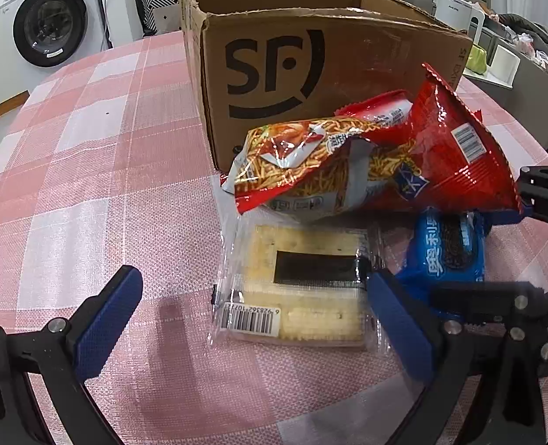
distance camera to the point at (197,139):
23.1 cm
depth reading for the point at (272,131):
11.4 cm
the point at (331,231) observed depth:
16.6 cm
